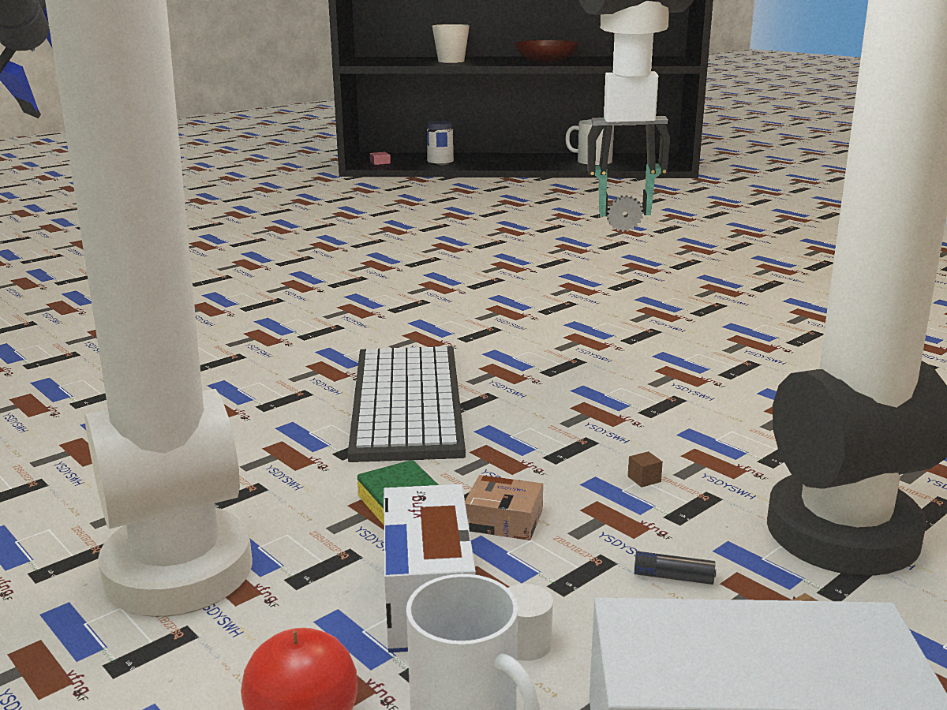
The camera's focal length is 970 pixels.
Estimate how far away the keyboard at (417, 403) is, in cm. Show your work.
Physical span: about 12.8 cm
Edge pixels: (353, 405), (459, 402)
Span in the image = sqrt((459 - 353)^2 + (405 - 402)^2) = 106 px
Distance from the camera = focal length * physical span / span in the image = 970 * 12.8 / 106 = 117.1 cm
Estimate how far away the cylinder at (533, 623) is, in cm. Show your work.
Physical span: about 5.7 cm
Edge pixels: (529, 584), (538, 658)
Span in the image = sqrt((538 - 529)^2 + (658 - 584)^2) = 75 px
Distance from the camera = focal length * physical span / span in the image = 970 * 5.7 / 75 = 73.7 cm
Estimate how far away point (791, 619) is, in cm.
67.0
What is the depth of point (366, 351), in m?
1.32
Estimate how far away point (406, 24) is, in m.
2.50
